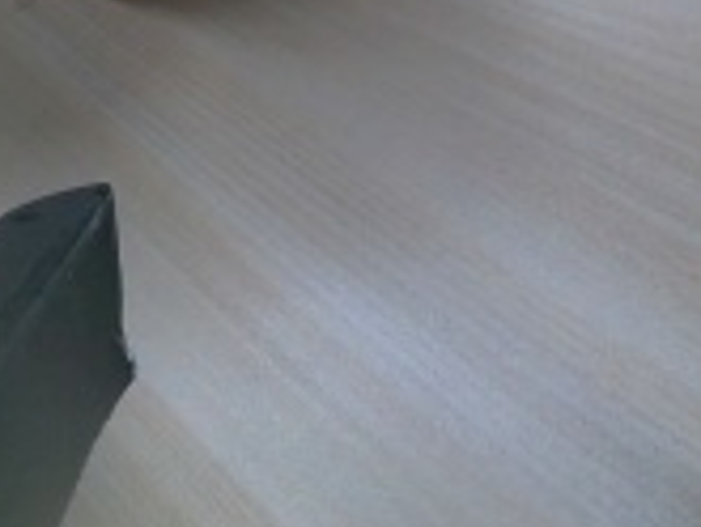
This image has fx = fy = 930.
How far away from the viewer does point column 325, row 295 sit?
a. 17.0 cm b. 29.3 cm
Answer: a.
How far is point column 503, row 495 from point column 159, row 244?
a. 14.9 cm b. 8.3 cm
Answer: b.
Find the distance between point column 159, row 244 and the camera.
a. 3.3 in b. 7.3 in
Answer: b.
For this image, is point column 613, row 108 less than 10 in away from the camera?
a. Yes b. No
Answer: a.
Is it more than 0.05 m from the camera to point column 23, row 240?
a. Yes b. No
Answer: a.
